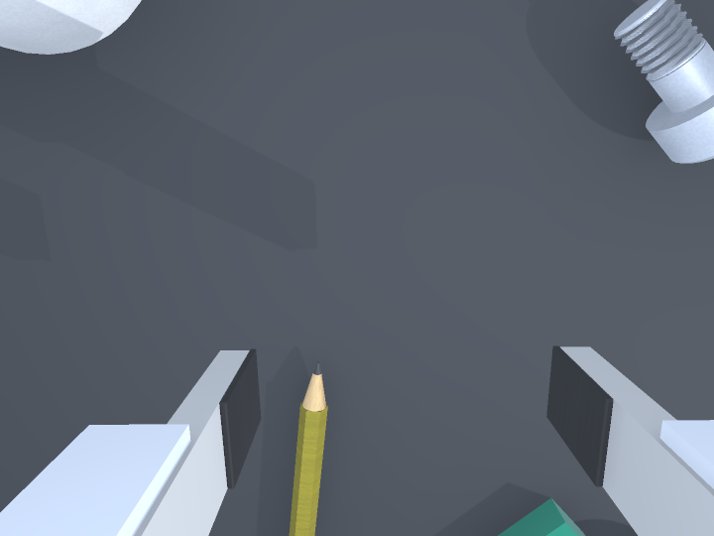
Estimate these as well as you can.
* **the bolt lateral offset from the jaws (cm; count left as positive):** -8
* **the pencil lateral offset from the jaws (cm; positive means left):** +3
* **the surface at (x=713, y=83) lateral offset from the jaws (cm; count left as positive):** -8
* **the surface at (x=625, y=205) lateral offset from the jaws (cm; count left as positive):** -8
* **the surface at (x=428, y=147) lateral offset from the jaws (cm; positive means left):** -1
